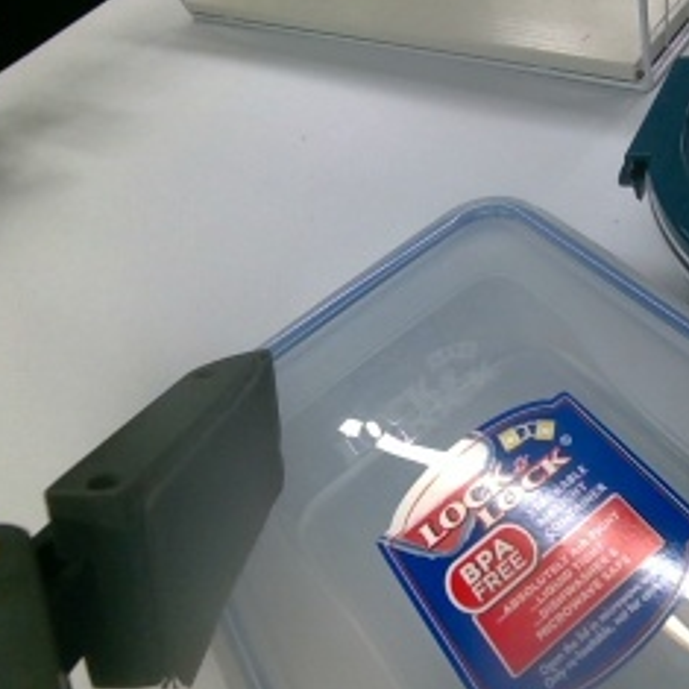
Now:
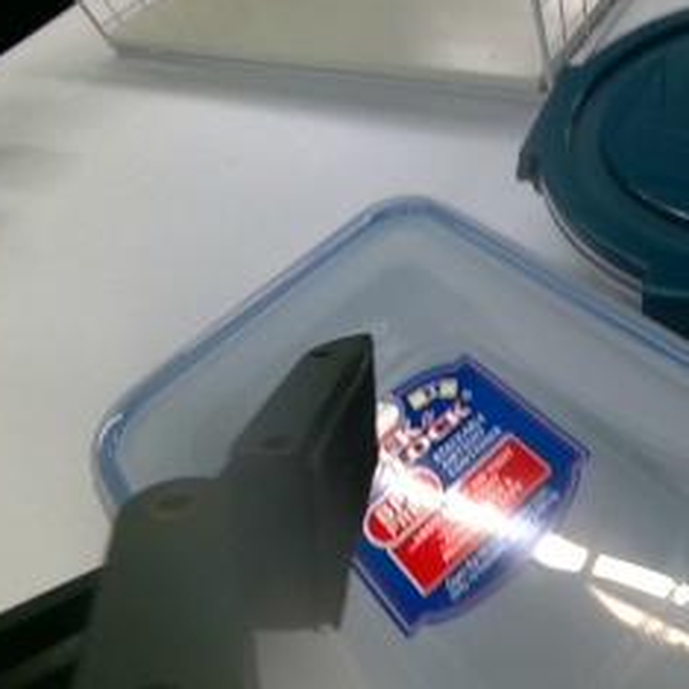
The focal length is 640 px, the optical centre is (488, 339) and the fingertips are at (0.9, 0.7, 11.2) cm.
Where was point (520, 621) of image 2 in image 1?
out of view
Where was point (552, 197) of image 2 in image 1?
[662, 210]
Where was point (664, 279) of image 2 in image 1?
out of view
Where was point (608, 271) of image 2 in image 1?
out of view
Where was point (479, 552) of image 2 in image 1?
[578, 634]
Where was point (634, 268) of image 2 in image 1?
out of view
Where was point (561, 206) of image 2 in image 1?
[673, 222]
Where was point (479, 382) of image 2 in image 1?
[580, 426]
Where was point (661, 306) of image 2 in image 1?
out of view
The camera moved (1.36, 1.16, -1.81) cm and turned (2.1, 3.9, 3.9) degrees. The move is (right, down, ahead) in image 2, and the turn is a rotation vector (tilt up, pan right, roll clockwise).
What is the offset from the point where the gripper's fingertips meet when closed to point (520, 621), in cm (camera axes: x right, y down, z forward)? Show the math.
In image 1: out of view, so can't triangulate
Depth ≈ 12.9 cm
Right of the camera = (x - centre x) * depth / focal length = (520 - 488) * 12.9 / 640 = 0.6 cm
Down from the camera = (y - centre y) * depth / focal length = (621 - 339) * 12.9 / 640 = 5.7 cm
Offset = (right, down, depth) - fingertips = (0.6, 5.7, 12.9) - (0.9, 0.7, 11.2) = (-0.3, 5.0, 1.7) cm
Between the fingers? no
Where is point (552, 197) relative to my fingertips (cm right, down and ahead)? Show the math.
In image 1: (662, 210)
Lens distortion: small
Without the rotation = (662, 210) rotated by (-2.1, -3.9, -3.9) degrees = (607, 226)
Parallax in x = 607 - 552 = 55 px
Pixels from centre = 607 - 488 = 119 px
Depth = (focal length * move right - pixels from centre * move ahead) / parallax = (640 * 1.36 - 119 * (-1.81)) / 55 = (870.4 - (-215.39)) / 55 = 1085.79 / 55 = 19.7 cm
Right of the camera = (x - centre x) * depth / focal length = (552 - 488) * 19.7 / 640 = 2.0 cm
Down from the camera = (y - centre y) * depth / focal length = (197 - 339) * 19.7 / 640 = -4.4 cm
Offset = (right, down, depth) - fingertips = (2.0, -4.4, 19.7) - (0.9, 0.7, 11.2) = (1.1, -5.1, 8.5) cm
Between the fingers? no
